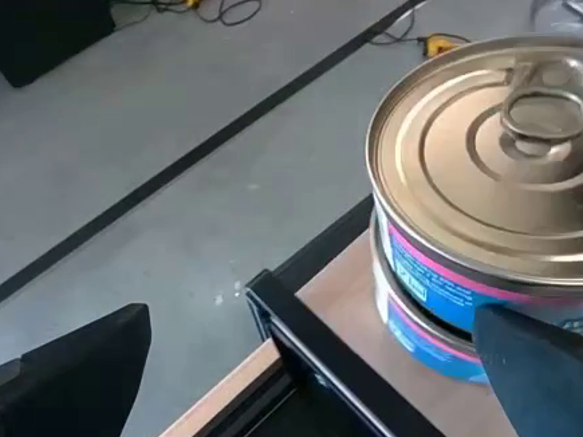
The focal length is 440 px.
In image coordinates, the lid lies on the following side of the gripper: right.
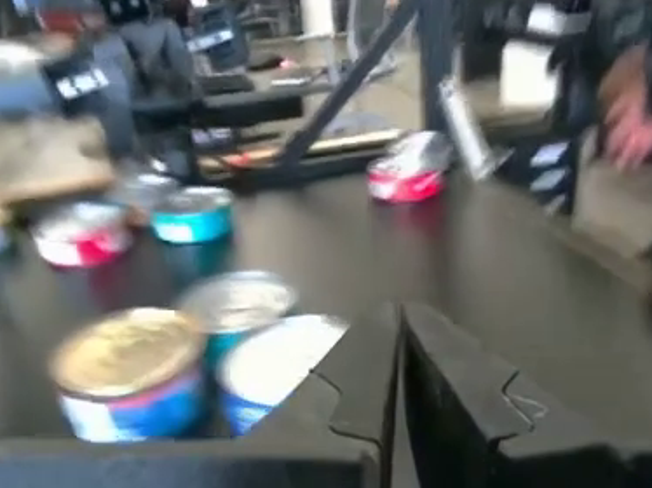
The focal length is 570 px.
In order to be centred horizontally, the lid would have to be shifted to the right.
